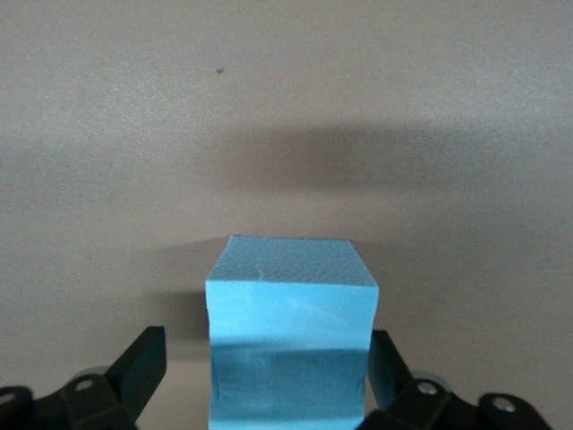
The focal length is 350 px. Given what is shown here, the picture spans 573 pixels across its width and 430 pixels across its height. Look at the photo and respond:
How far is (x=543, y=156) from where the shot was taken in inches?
6.49

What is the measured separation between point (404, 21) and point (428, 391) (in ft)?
0.477

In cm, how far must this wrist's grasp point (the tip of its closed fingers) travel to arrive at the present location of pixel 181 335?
4.6

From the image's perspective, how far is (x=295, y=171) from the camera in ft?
0.527

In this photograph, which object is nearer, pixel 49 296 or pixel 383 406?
pixel 383 406

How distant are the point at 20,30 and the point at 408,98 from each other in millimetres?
167

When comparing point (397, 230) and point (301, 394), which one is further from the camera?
point (397, 230)

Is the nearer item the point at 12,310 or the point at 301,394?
the point at 301,394

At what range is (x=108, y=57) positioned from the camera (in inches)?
5.77

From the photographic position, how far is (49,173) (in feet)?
0.510

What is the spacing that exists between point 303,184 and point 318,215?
0.017 m

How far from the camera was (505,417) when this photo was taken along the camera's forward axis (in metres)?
0.092

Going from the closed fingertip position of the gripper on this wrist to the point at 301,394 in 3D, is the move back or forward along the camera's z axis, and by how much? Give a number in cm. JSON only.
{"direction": "back", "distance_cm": 4.2}

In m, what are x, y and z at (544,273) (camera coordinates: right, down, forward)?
(0.132, 0.028, 0.178)

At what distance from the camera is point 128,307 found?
171 millimetres

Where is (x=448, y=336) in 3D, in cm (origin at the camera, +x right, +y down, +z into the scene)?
(8.4, 6.2, 18.3)

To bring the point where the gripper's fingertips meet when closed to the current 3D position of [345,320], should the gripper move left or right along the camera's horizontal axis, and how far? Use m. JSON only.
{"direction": "right", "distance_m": 0.029}

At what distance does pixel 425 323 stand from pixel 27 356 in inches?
8.03

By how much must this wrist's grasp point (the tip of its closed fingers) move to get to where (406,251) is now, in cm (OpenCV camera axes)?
(6.8, -4.6, 0.7)

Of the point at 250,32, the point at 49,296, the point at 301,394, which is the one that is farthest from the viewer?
the point at 49,296

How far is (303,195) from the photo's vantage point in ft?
0.536

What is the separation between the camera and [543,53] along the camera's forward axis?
0.155 meters

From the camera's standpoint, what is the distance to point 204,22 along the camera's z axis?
0.146 metres

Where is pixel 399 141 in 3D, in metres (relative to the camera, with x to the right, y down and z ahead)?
(0.051, -0.036, 0.160)

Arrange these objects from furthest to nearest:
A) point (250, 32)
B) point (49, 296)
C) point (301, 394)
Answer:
point (49, 296) > point (250, 32) > point (301, 394)

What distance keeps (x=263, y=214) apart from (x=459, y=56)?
0.113 m

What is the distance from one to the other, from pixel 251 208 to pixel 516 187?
0.129 metres
